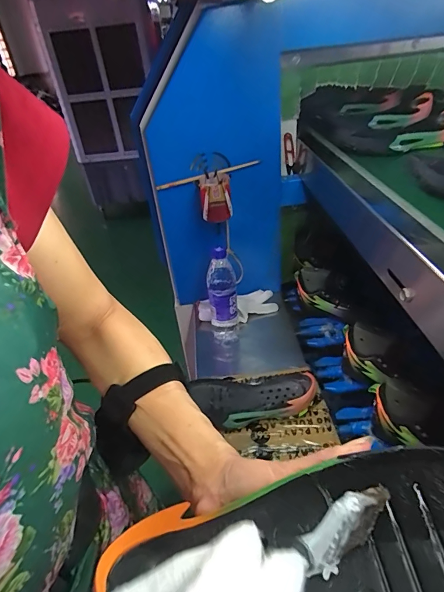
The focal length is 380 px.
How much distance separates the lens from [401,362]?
707mm

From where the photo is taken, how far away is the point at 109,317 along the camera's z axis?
0.39m

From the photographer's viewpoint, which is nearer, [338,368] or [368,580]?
[368,580]

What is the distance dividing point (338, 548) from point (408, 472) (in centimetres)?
5.6

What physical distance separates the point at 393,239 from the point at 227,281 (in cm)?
41.6

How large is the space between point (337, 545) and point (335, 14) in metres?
0.82

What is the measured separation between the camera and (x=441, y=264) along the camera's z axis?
388 mm

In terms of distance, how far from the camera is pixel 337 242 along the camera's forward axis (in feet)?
3.22

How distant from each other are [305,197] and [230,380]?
0.45 meters

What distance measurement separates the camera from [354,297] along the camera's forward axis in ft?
2.93

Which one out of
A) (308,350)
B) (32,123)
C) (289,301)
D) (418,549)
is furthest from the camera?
(289,301)

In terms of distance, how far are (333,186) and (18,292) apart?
570 mm

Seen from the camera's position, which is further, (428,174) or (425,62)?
(425,62)

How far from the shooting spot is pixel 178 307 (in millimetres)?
1039

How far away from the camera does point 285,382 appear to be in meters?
0.74

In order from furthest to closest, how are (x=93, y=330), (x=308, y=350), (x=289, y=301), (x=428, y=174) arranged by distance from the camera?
1. (x=289, y=301)
2. (x=308, y=350)
3. (x=428, y=174)
4. (x=93, y=330)

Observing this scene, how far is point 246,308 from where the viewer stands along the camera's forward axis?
94.7 centimetres

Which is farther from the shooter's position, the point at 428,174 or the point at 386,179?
the point at 386,179

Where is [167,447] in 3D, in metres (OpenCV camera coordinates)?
(-0.046, 0.126, 0.317)

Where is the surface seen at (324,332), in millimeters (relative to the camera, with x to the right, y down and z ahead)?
(251, 89, 926)

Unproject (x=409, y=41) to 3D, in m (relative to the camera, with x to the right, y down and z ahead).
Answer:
(0.362, -0.491, 0.733)

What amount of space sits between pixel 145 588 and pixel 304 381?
591 millimetres

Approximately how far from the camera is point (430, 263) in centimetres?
39.1
